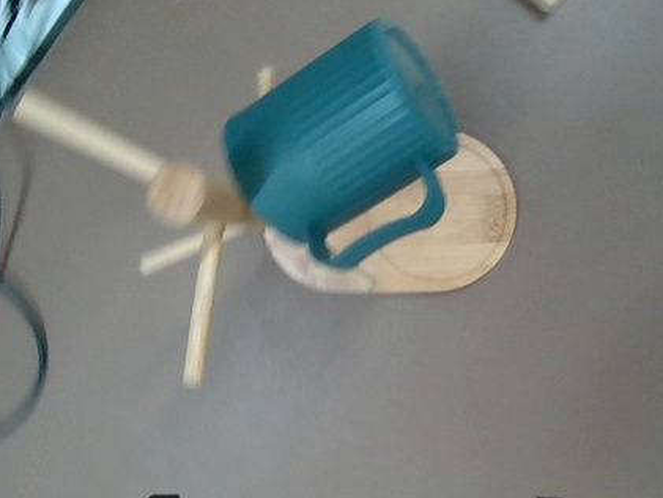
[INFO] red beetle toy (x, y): red beetle toy not found
[INFO] pixel of the cup: (336, 133)
[INFO] depth reading for pixel (572, 35): 51.9 centimetres
